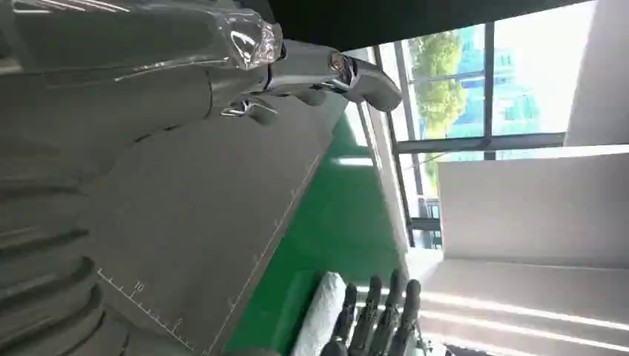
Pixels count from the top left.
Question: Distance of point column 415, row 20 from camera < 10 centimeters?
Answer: No

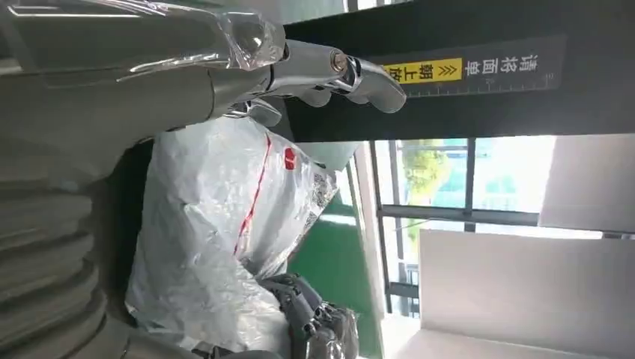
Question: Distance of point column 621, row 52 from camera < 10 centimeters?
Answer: No

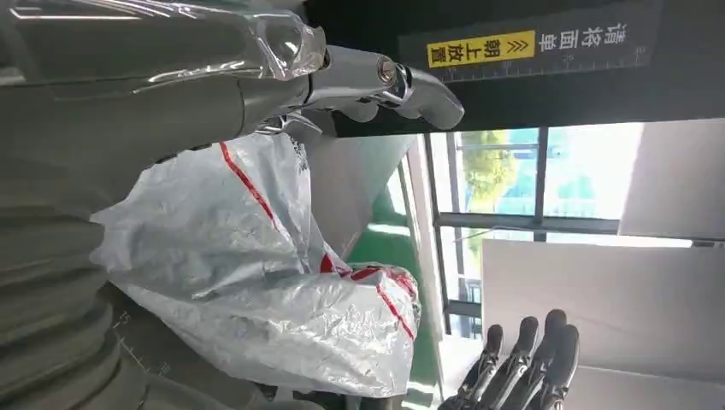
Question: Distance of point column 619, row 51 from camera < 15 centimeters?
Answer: No

